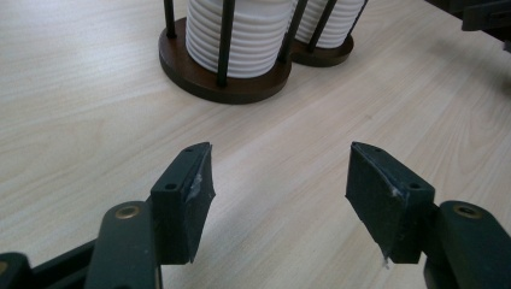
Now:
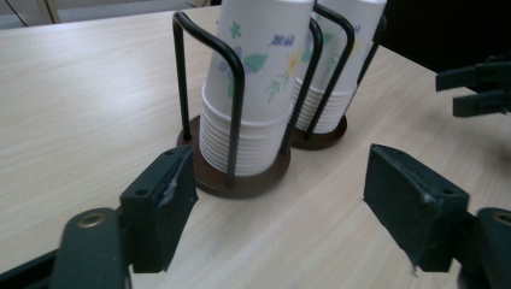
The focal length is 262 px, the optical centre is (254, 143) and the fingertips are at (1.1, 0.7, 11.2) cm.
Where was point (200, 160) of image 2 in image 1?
[187, 59]
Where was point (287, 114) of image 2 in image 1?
[288, 13]
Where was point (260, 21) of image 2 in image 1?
out of view
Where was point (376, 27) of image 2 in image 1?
out of view
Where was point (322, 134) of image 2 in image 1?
[326, 48]
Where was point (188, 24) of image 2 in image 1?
out of view
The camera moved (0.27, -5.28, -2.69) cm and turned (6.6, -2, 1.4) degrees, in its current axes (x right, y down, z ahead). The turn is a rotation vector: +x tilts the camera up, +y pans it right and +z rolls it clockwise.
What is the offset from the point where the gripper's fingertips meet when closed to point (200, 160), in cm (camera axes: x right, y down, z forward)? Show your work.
Same point in image 1: (187, 59)
Lens distortion: small
With the camera's turn undone = (187, 59) rotated by (-6.6, 2, -1.4) degrees = (197, 93)
Shift in y = 93 - 160 = -67 px
Pixels from centre = 93 - 143 = -50 px
Depth = (focal length · move down - pixels from centre · move ahead) / shift = (262 · (-5.28) - (-50) · (-2.69)) / (-67) = (-1383.36 - 134.5) / (-67) = -1517.86 / (-67) = 22.7 cm
Right of the camera = (x - centre x) · depth / focal length = (200 - 254) · 22.7 / 262 = -4.7 cm
Down from the camera = (y - centre y) · depth / focal length = (160 - 143) · 22.7 / 262 = 1.5 cm
Offset = (right, down, depth) - fingertips = (-4.7, 1.5, 22.7) - (1.1, 0.7, 11.2) = (-5.8, 0.8, 11.5) cm
Would the fingertips close on that exact spot? no
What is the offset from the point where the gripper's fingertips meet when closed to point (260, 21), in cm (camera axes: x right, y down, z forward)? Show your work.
Same point in image 1: out of view, so can't triangulate
Depth by eye ≈ 14.2 cm
Right of the camera = (x - centre x) · depth / focal length = (260 - 254) · 14.2 / 262 = 0.3 cm
Down from the camera = (y - centre y) · depth / focal length = (21 - 143) · 14.2 / 262 = -6.6 cm
Offset = (right, down, depth) - fingertips = (0.3, -6.6, 14.2) - (1.1, 0.7, 11.2) = (-0.8, -7.3, 3.0) cm
Would the fingertips close on that exact spot? no
